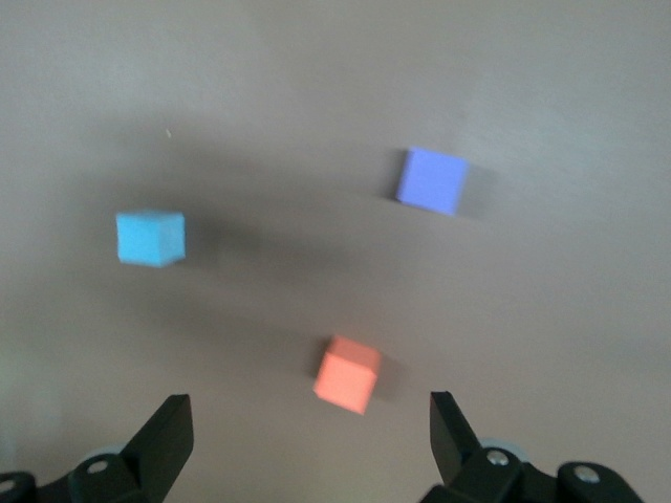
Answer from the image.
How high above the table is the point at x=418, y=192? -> 5.7 cm.
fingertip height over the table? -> 36.8 cm.
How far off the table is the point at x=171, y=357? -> 0.0 cm.
